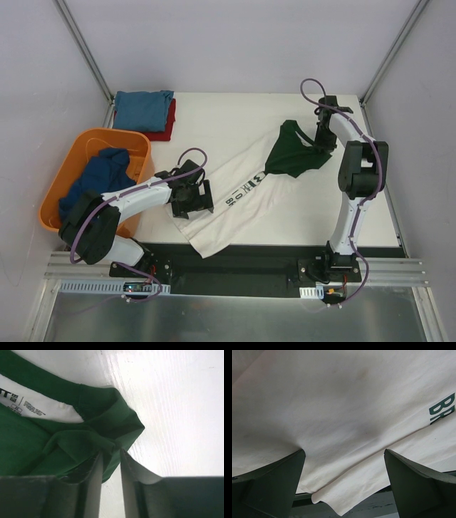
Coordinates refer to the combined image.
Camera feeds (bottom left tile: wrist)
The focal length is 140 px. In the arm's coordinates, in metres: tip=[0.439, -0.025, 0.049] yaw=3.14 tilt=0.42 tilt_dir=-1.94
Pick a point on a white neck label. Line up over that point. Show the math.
White neck label: at (33, 411)
Where the gripper would land: (111, 451)
Gap right in the image ≈ -0.079 m
Gap up in the image ≈ 0.041 m
Image right, in the arm's axes = (cos(yaw), sin(yaw)) = (cos(3.14), sin(3.14)) = (-1.000, 0.002)
Image up, in the arm's axes = (-sin(yaw), cos(yaw)) = (-0.002, -1.000)
Move = gap right × image right + gap up × image up = -0.079 × (-1.000, 0.002) + 0.041 × (-0.002, -1.000) = (0.079, -0.041) m
New position = tip + move = (0.439, -0.025) + (0.079, -0.041) = (0.518, -0.066) m
Length of the move = √(0.079² + (-0.041)²) = 0.089 m
Lined up to begin with (within 0.02 m)? 0.089 ≥ 0.02, so no
